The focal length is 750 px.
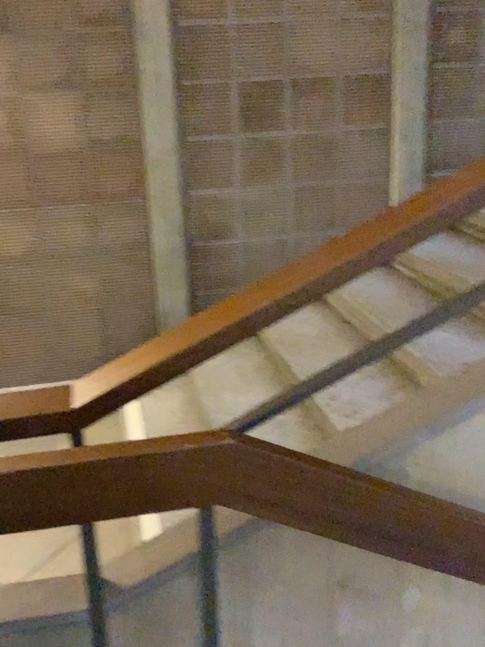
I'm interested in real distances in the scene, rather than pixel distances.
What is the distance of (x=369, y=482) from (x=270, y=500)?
19cm

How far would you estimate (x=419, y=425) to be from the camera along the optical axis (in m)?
1.53

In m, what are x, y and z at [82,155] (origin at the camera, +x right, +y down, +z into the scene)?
(-0.74, -0.78, 3.44)

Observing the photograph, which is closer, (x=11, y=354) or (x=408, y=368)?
(x=408, y=368)

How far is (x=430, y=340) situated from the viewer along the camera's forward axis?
102 inches

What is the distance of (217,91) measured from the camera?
3.48 meters

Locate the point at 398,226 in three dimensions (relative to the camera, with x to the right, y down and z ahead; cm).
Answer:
(28, -17, 136)

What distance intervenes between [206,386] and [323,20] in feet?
5.94

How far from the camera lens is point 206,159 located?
141 inches

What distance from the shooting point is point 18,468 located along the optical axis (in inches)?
46.7

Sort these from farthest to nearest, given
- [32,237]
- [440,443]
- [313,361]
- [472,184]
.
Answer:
[32,237], [313,361], [440,443], [472,184]

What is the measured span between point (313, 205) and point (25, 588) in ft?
8.37

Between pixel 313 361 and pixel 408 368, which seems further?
pixel 313 361

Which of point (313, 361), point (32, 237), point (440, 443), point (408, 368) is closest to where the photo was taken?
point (440, 443)

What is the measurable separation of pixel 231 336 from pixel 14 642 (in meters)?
0.74

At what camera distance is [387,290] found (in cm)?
330

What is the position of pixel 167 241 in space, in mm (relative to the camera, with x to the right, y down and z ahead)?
(-362, -399, 3625)

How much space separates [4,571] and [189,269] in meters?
1.76

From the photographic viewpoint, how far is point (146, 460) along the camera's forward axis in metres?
1.20

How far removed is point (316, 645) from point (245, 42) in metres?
2.68

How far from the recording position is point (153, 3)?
3279 millimetres

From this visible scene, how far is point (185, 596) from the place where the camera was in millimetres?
1463
